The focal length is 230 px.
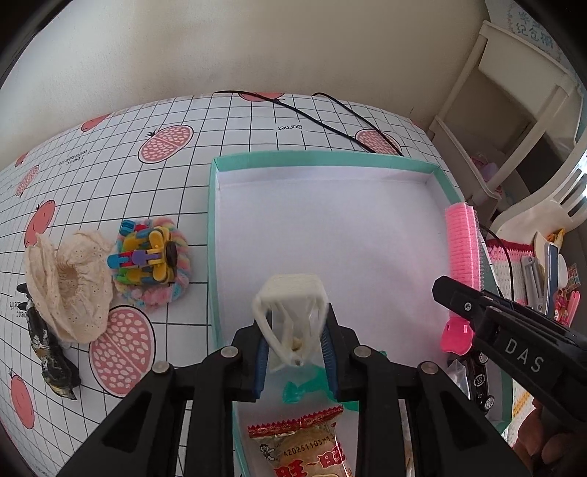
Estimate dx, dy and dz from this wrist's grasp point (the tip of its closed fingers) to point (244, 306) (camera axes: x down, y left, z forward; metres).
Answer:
(0.000, 0.030, 0.010)

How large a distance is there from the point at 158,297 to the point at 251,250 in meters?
0.073

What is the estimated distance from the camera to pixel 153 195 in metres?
0.171

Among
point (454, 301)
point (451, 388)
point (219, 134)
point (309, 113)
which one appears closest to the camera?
point (451, 388)

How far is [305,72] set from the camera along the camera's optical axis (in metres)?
0.295

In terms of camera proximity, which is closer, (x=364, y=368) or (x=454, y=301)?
(x=364, y=368)

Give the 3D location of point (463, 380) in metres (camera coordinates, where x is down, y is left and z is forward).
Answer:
(0.095, -0.127, 0.110)

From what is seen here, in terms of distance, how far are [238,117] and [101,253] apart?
0.699ft

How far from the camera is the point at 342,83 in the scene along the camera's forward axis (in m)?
0.314

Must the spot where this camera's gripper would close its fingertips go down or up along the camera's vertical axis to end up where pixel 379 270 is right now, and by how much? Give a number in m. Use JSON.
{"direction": "up", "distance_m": 0.021}

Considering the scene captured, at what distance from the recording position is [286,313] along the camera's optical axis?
9.6 centimetres

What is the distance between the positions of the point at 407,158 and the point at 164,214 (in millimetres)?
230

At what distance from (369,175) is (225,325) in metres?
0.180

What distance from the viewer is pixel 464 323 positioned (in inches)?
4.34

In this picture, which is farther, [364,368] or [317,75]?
[317,75]

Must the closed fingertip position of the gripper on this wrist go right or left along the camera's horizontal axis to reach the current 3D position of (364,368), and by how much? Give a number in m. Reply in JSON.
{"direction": "right", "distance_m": 0.026}

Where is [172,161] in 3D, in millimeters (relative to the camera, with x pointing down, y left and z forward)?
(-91, 121, 190)

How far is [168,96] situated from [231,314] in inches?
16.13

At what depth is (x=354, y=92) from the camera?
1.080 ft

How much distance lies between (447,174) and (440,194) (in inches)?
3.60

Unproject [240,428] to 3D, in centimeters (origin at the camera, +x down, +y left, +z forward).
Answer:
(10.6, 3.1, 10.2)

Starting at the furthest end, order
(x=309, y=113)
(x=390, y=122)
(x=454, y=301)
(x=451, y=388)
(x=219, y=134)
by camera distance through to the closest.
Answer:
(x=390, y=122) → (x=309, y=113) → (x=219, y=134) → (x=454, y=301) → (x=451, y=388)

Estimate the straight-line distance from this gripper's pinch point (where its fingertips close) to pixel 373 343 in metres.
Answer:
0.064

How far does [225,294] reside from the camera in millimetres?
141

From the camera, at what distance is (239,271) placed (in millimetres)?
150

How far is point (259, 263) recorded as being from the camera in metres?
0.154

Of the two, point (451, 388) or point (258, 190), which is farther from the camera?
point (258, 190)
